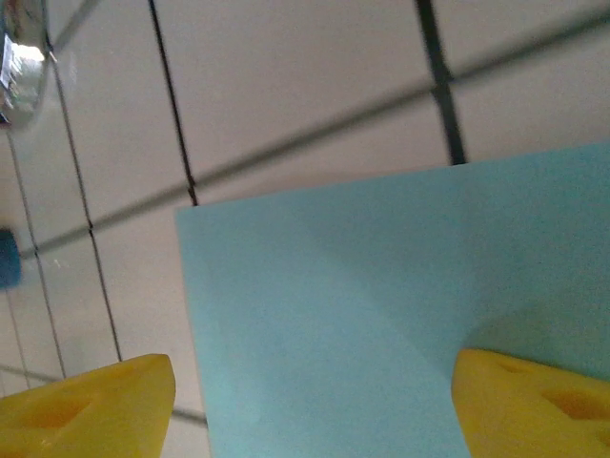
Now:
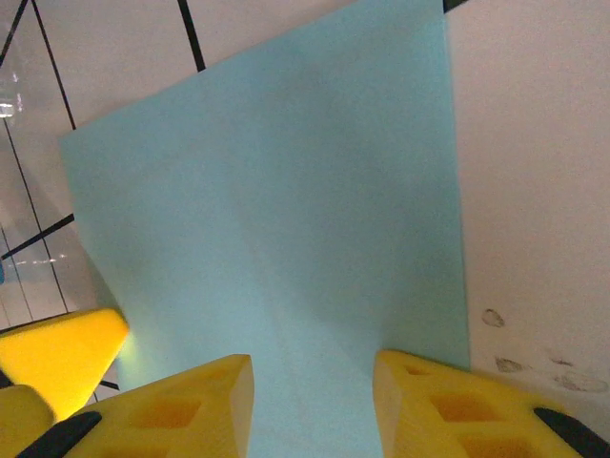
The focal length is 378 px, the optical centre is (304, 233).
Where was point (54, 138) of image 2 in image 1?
[136, 112]
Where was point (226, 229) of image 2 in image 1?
[423, 213]
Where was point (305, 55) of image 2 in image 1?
out of view
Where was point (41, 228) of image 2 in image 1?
[91, 217]
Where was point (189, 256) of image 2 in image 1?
[343, 250]
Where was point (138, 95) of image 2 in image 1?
[295, 49]
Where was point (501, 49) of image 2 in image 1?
out of view
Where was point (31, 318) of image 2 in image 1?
[52, 326]
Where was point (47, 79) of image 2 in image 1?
[140, 42]
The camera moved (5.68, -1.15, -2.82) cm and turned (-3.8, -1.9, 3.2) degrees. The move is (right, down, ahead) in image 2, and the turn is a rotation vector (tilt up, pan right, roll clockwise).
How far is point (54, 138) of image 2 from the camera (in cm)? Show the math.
In image 1: (136, 112)
Lens distortion: small
Without the rotation = (136, 112) rotated by (3.8, 1.9, -3.2) degrees = (140, 95)
Disparity in x = 140 - 54 = 86 px
Pixels from centre = 140 - 304 = -164 px
Depth = (focal length * move right - pixels from centre * move ahead) / disparity = (378 * 5.68 - (-164) * (-2.82)) / 86 = (2147.04 - 462.48) / 86 = 1684.56 / 86 = 19.6 cm
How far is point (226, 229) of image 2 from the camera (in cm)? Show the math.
In image 1: (423, 213)
Lens distortion: small
Without the rotation = (423, 213) rotated by (3.8, 1.9, -3.2) degrees = (436, 180)
Disparity in x = 436 - 226 = 210 px
Pixels from centre = 436 - 304 = 132 px
Depth = (focal length * move right - pixels from centre * move ahead) / disparity = (378 * 5.68 - 132 * (-2.82)) / 210 = (2147.04 - (-372.24)) / 210 = 2519.28 / 210 = 12.0 cm
